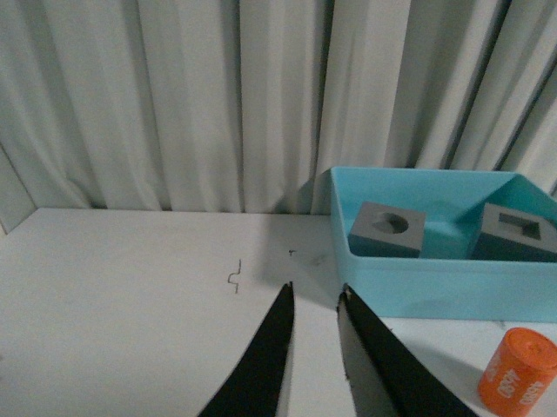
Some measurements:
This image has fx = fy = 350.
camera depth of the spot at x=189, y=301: 460 mm
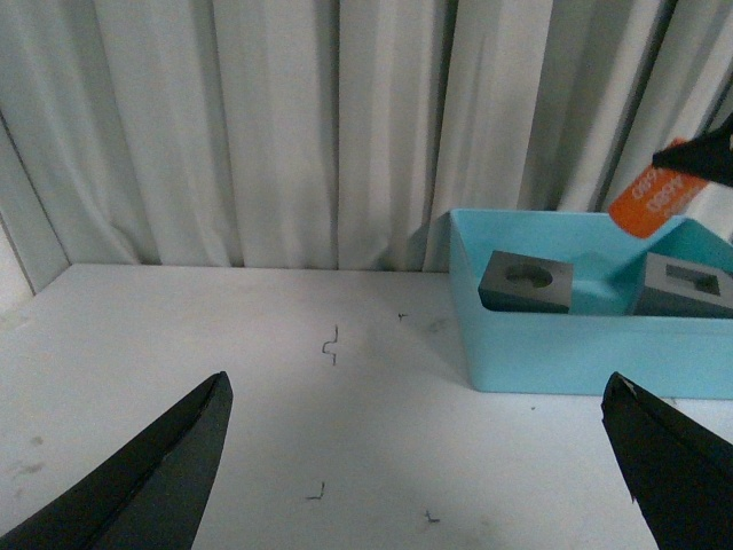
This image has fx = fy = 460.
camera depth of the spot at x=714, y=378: 432 mm
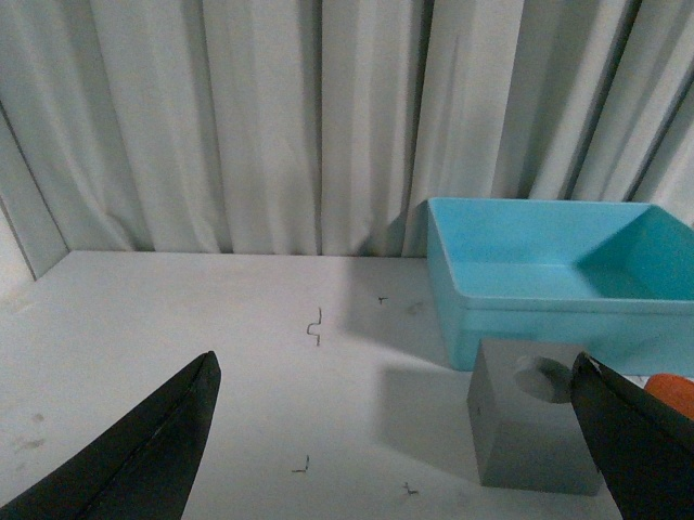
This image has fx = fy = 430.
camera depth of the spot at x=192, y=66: 512 mm
